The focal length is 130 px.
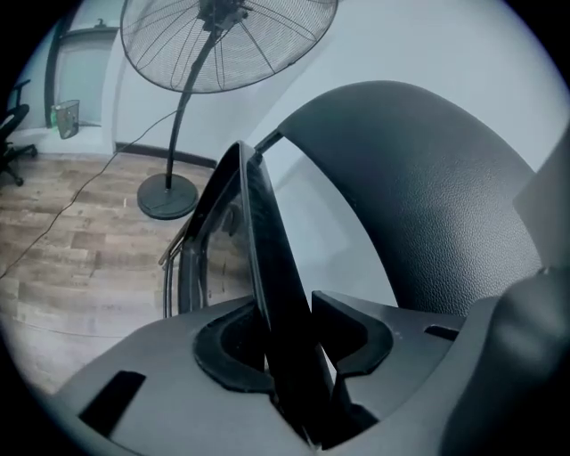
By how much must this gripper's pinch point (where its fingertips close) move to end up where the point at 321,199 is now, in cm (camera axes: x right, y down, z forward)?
(6.3, -11.2, 17.2)

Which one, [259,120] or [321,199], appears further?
[259,120]

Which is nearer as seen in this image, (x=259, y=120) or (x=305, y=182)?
(x=305, y=182)

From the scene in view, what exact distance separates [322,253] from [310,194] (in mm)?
135

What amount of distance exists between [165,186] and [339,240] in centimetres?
107.0

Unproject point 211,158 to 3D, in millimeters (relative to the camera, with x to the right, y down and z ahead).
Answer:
(-690, -617, 1048)

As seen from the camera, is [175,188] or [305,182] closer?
[305,182]

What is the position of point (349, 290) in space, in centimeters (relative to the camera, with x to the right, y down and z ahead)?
(11.2, 11.6, 22.0)

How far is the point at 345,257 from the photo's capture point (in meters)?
0.23

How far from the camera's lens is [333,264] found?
0.824ft

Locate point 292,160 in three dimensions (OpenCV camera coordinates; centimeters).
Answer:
(1.3, -18.7, 35.7)

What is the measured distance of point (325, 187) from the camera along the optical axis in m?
0.28

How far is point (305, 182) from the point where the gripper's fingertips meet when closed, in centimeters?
26.4

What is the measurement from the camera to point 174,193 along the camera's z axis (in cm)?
72.2

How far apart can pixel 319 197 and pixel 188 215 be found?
85.0cm

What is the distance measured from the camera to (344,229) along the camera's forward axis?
0.788 feet

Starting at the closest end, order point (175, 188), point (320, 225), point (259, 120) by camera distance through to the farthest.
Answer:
point (320, 225)
point (259, 120)
point (175, 188)

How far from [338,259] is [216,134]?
1.23 m

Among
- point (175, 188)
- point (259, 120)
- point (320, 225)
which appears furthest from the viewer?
point (175, 188)

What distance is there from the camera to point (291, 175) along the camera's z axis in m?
0.35

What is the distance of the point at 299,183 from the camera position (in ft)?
1.08

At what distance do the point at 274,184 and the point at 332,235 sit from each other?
0.813 feet

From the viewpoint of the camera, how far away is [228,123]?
84.2cm

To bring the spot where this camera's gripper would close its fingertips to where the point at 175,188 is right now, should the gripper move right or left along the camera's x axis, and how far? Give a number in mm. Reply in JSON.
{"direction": "left", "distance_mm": 775}

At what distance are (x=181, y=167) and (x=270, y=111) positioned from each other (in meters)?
0.93

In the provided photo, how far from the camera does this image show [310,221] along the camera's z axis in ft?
0.98
